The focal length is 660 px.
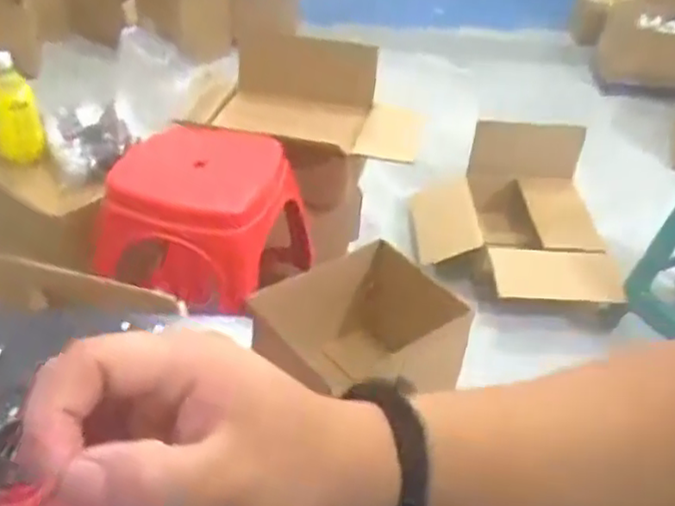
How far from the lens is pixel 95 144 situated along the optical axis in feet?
4.101

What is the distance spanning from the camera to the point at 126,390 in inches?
8.59

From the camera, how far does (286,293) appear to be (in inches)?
49.11

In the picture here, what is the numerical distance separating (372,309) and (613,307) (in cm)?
55.5

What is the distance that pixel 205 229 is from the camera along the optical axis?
1085 mm

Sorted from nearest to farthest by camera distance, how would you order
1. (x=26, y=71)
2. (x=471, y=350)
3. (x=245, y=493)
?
(x=245, y=493) → (x=471, y=350) → (x=26, y=71)

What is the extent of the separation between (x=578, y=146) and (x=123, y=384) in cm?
175.5

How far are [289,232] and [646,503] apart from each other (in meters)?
1.063

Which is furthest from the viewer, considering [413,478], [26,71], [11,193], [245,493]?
[26,71]

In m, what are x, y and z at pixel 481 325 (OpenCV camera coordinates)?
(0.326, 0.164, 1.486)

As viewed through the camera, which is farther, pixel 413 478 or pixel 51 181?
pixel 51 181

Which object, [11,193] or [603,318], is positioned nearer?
[11,193]

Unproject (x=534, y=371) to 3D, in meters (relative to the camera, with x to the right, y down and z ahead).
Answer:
(0.450, 0.269, 1.493)

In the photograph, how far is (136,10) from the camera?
7.879 ft

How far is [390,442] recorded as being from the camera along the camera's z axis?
0.883ft

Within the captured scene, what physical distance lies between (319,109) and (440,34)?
1210 millimetres

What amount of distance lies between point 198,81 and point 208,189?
0.832ft

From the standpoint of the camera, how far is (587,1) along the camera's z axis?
7.482ft

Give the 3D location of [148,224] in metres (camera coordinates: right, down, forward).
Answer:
(-0.308, -0.046, 1.086)

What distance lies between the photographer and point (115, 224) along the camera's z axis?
1.103 m

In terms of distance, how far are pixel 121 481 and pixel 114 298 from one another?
782mm

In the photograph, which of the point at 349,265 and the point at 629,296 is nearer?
the point at 349,265

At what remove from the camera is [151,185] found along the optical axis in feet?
3.738
